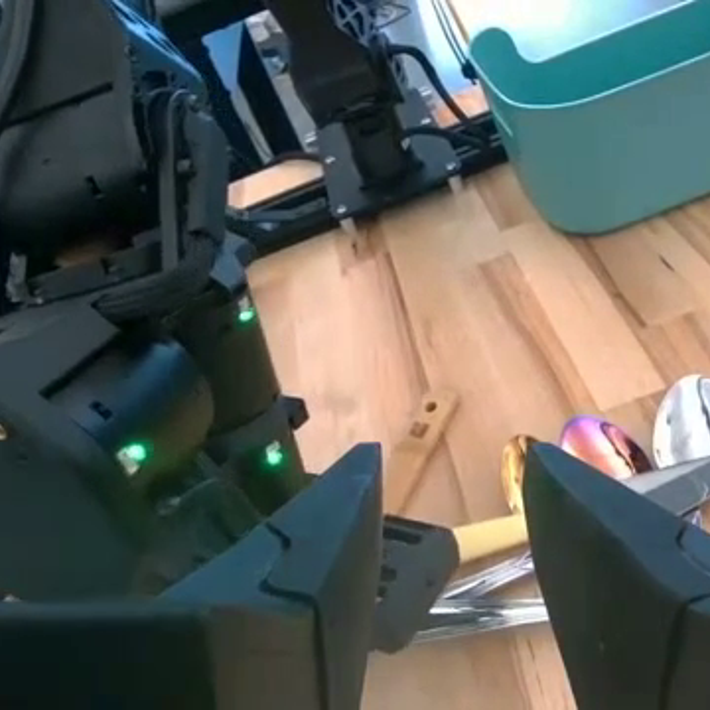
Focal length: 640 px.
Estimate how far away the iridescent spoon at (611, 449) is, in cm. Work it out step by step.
Actual size ~ 4.8 cm
Edges: (566, 422), (645, 470)
Apparent size = sqrt((645 - 566)**2 + (470 - 422)**2) = 92 px
Depth = focal length * actual size / apparent size = 640 * 4.8 / 92 = 33.4 cm
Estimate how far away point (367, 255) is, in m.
0.57
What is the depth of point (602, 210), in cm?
46.3
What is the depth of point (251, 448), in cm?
25.7
